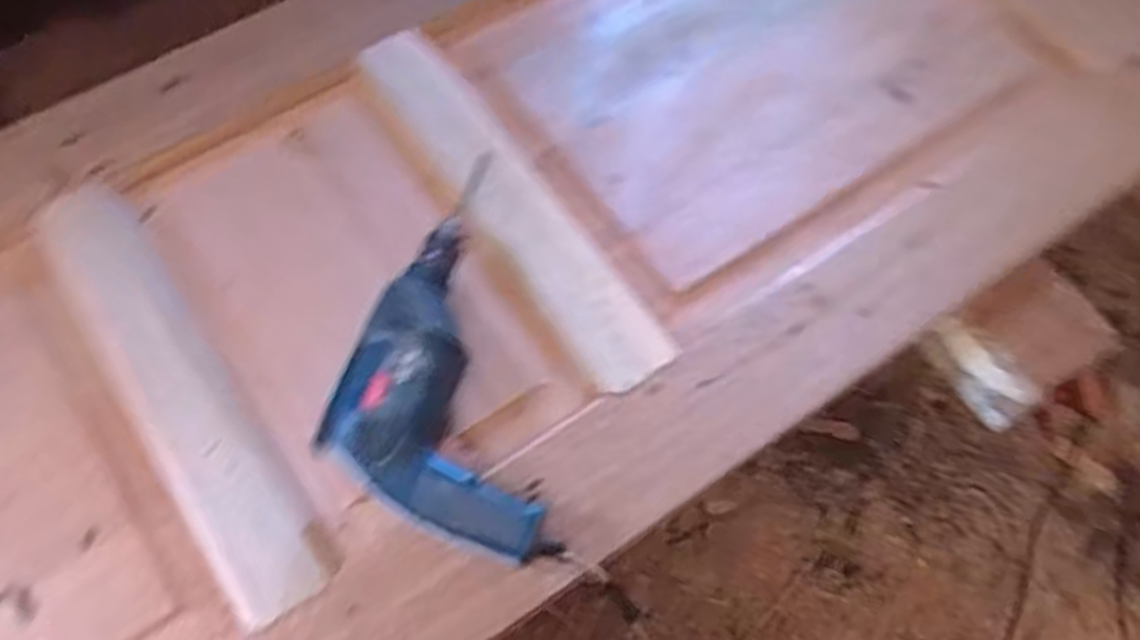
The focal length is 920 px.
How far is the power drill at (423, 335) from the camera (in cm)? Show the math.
Endpoints: (477, 159), (551, 557)
Actual size ≈ 30.3 cm
Size in pixels = √((551 - 477)² + (557 - 159)²) = 405 px
Distance = focal length · actual size / size in pixels = 920 · 30.3 / 405 = 68.8 cm
